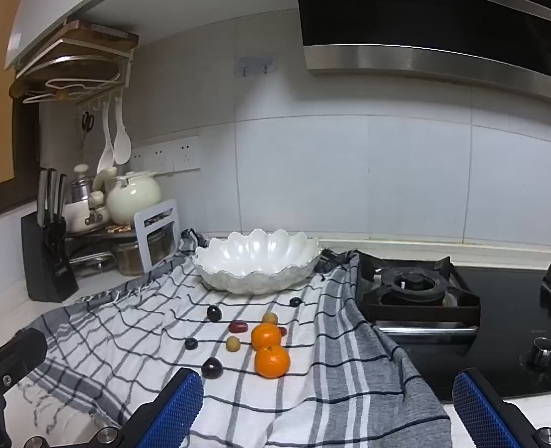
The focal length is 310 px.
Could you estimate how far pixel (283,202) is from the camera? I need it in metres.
About 0.79 metres.
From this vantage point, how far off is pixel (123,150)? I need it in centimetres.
About 75 centimetres.
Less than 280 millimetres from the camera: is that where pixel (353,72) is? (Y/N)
N.
